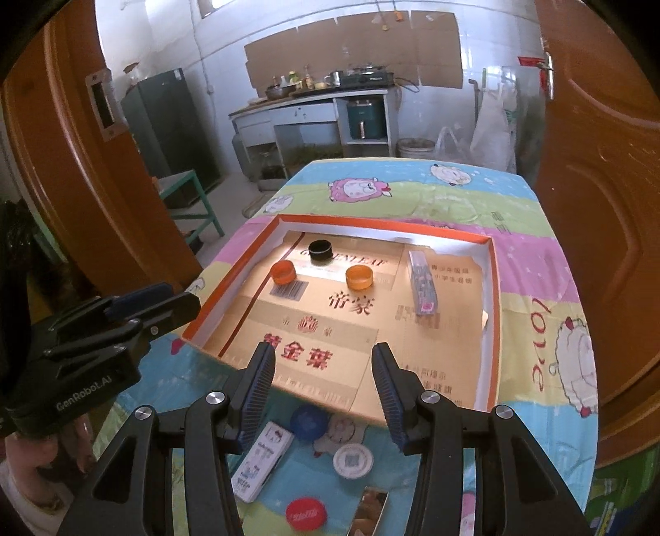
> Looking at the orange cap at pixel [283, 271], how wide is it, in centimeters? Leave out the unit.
3.1
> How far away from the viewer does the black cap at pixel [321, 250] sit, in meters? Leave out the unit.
0.328
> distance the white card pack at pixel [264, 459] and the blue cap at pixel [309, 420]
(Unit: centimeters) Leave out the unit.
5.3
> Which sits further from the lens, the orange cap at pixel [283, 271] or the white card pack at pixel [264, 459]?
orange cap
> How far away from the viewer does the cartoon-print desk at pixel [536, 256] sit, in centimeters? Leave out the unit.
26.1
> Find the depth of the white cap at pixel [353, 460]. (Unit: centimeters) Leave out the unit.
15.5
